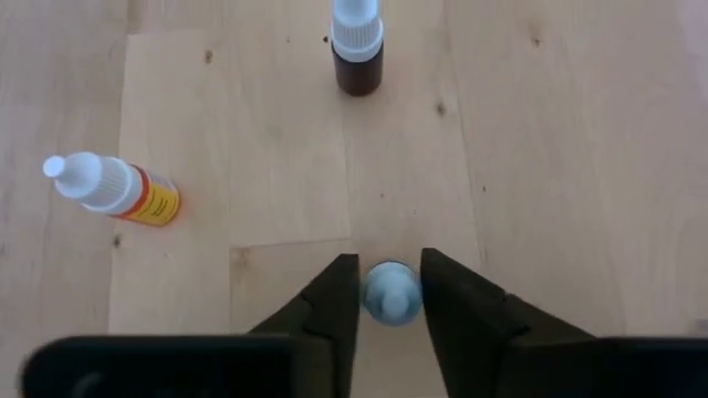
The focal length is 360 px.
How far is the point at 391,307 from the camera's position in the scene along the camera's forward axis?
0.09m

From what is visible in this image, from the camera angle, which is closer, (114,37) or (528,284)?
(528,284)

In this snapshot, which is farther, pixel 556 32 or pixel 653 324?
pixel 556 32

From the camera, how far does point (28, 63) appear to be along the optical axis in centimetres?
14.4

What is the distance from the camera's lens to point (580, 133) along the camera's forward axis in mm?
121

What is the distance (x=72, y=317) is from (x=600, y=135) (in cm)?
18.8

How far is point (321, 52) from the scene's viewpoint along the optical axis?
135 millimetres

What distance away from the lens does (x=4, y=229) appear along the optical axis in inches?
5.04

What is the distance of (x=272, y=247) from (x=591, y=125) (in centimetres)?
11.6

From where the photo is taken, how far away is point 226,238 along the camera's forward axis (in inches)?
4.77

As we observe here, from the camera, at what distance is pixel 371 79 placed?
0.12 meters

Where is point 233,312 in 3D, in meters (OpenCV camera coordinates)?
(-0.039, 0.036, 0.116)

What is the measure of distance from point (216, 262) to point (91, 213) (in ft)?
0.17

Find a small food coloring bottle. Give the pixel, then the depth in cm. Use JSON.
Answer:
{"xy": [393, 292], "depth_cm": 9.1}

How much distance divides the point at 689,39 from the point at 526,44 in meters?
0.06

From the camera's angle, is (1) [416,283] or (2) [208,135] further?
(2) [208,135]

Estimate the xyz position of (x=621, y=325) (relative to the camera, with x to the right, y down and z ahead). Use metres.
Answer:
(0.081, 0.038, 0.108)

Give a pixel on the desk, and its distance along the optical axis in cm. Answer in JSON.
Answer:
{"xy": [553, 133], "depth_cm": 12.1}

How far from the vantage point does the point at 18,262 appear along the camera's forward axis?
12.5 cm
